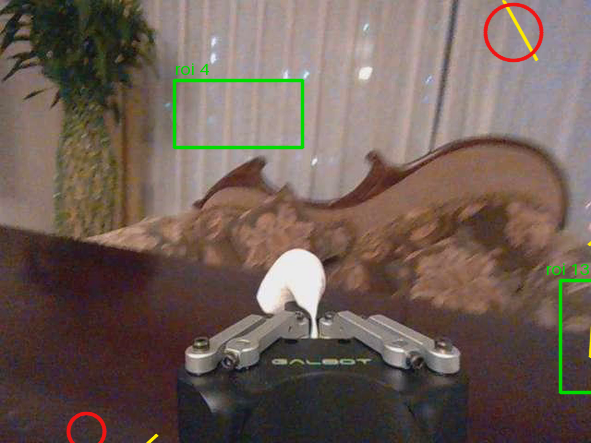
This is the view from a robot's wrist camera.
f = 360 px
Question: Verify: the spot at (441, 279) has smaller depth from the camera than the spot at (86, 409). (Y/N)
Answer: N

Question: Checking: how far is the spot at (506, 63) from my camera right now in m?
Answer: It's 2.00 m away.

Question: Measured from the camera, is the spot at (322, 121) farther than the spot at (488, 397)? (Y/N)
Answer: Y

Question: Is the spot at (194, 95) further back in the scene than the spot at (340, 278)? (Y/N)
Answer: Y

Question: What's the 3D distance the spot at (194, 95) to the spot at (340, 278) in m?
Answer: roughly 1.74 m

